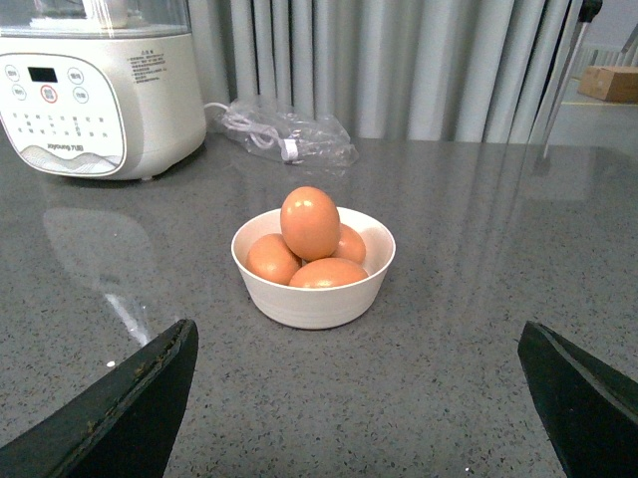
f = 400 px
> Quick one: the white bowl at 314,298 or the point at 183,343, which is farther out from the camera?
the white bowl at 314,298
> From this vantage point, how far off is the point at 317,106? Don't use digits.
six hundred eighty-six millimetres
> Of the point at 605,258 and the point at 474,160, which has the smaller depth?
the point at 605,258
> I want to know how far the point at 470,259 is from the camera. Don't use digits.
three hundred sixty-three millimetres
> Which sits further from the lens, the point at 509,449 or the point at 149,228?
the point at 149,228
